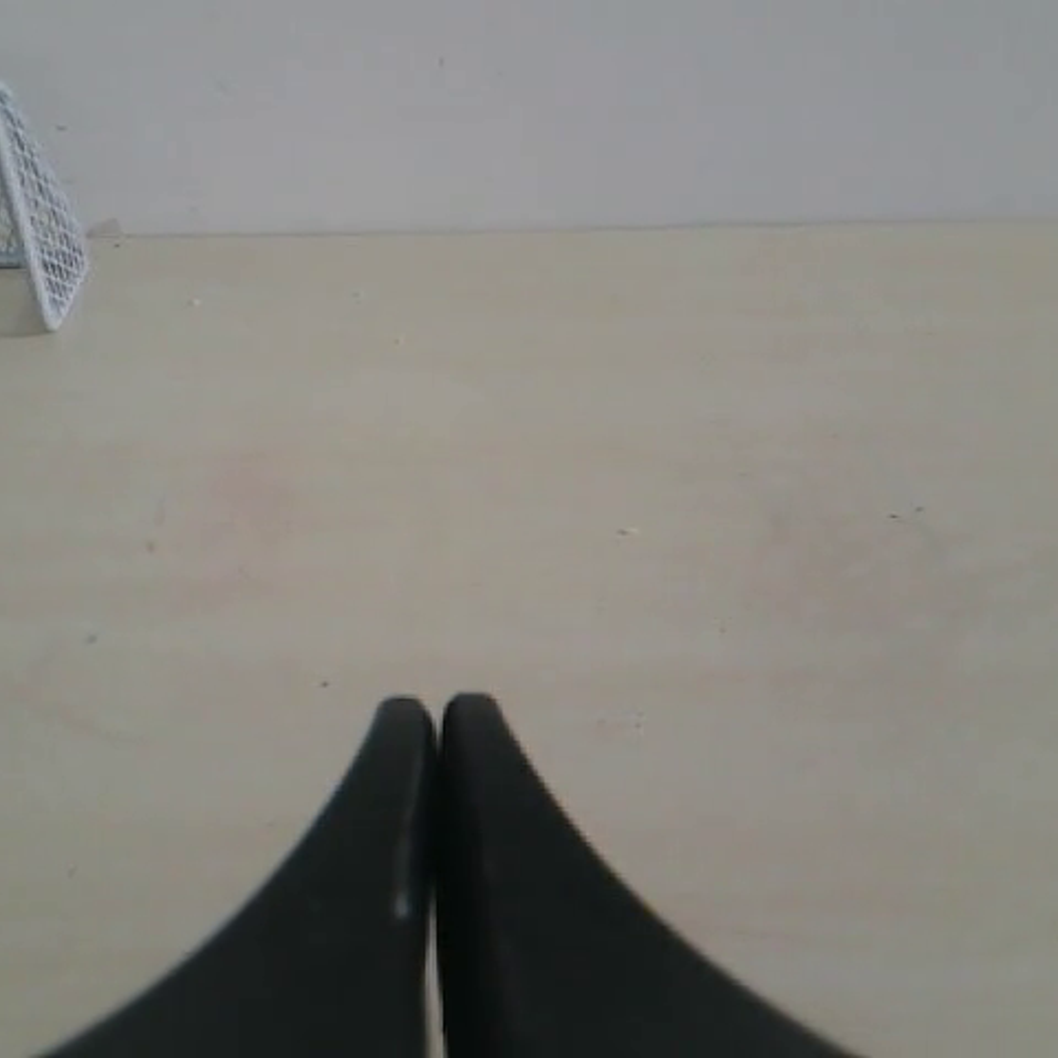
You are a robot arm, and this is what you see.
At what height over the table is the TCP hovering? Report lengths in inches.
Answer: 6.8 inches
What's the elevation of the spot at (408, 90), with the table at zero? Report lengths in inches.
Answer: 3.4 inches
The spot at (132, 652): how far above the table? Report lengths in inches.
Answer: 0.0 inches
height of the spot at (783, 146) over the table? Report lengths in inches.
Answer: 1.9 inches
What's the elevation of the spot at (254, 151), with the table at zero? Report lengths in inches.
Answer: 2.1 inches
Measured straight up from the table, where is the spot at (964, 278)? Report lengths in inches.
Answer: 0.0 inches
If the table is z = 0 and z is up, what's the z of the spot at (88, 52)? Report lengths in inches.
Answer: 4.4 inches
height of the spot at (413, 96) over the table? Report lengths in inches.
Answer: 3.3 inches
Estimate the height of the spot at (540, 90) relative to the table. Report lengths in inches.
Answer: 3.3 inches
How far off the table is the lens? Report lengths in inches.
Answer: 10.6 inches
